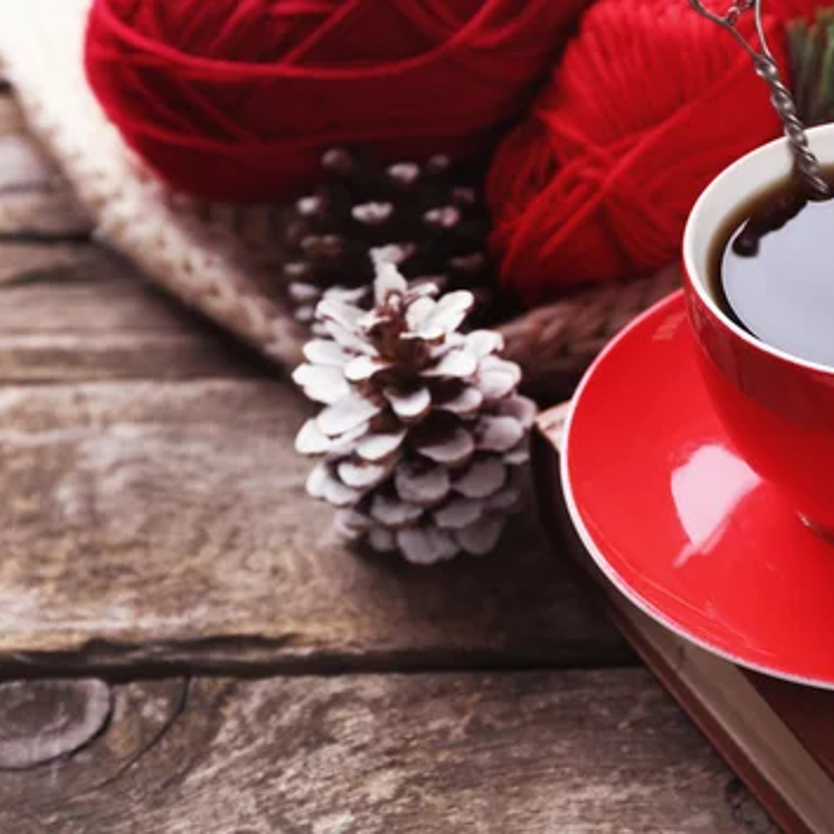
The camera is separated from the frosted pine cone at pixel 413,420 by 20.7in.
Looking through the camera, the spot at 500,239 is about 22.7in away.
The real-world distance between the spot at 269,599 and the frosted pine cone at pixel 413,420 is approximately 2.3in.
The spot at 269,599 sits 21.2in from the camera.
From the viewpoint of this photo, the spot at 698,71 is 21.6in away.
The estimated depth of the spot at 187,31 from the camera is 22.0in.
